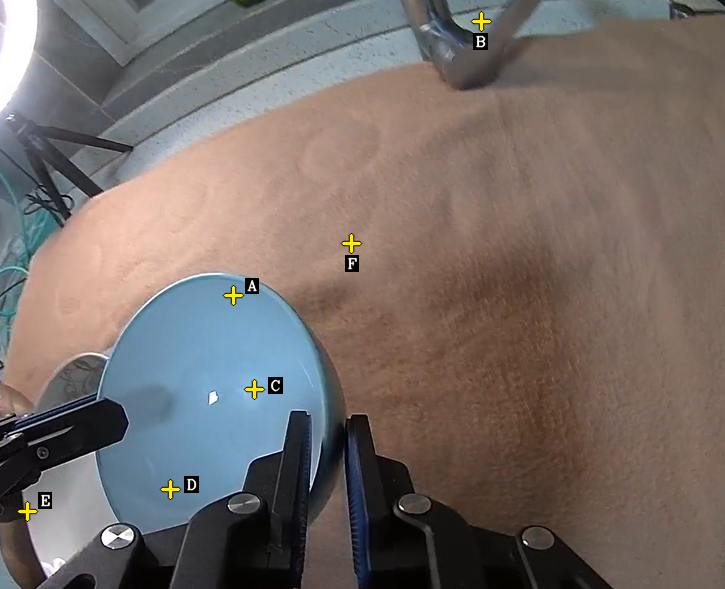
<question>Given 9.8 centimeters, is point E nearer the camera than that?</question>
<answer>nope</answer>
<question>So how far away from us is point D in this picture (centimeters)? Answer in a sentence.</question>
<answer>Along the camera's viewing axis, point D is 14.0 centimeters out.</answer>
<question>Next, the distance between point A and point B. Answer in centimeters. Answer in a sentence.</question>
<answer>The 3D distance between point A and point B comes to 40.5 centimeters.</answer>
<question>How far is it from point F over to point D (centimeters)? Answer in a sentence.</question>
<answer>The distance separating point F and point D is roughly 16.8 centimeters.</answer>
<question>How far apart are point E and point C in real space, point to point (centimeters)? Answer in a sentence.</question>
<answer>The real-world distance between point E and point C is approximately 24.6 centimeters.</answer>
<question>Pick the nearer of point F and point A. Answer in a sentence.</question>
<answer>Measured from the camera, the closer of point F and point A is point A.</answer>
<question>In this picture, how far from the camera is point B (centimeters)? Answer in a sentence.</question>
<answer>Looking through the camera, point B is about 35.4 centimeters away.</answer>
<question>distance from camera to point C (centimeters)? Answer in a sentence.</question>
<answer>Judging by eye, point C is 15.3 centimeters from the camera.</answer>
